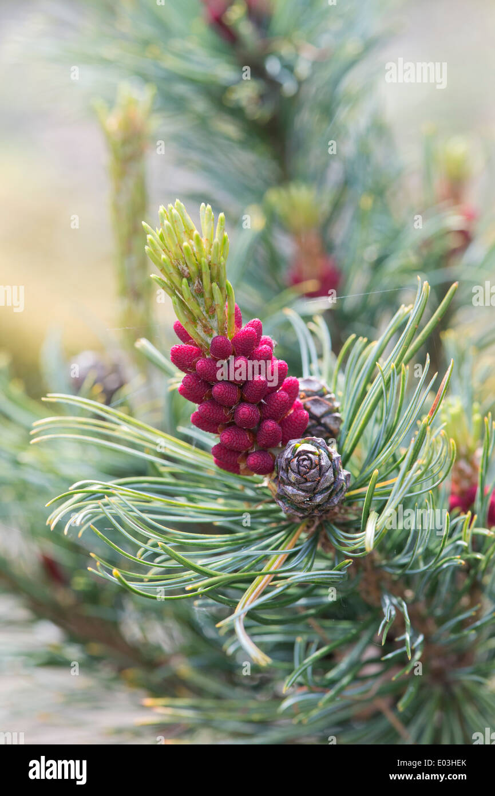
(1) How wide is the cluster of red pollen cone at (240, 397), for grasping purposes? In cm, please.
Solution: Around 2.8 cm
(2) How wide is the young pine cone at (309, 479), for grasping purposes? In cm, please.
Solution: Around 2.0 cm
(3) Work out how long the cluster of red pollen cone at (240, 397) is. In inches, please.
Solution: Around 1.8 in
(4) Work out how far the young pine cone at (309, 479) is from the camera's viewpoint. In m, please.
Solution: Around 0.255 m
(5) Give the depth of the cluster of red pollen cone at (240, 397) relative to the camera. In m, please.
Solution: Around 0.259 m
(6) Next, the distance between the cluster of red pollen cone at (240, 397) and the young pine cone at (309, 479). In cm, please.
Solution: Around 2.7 cm
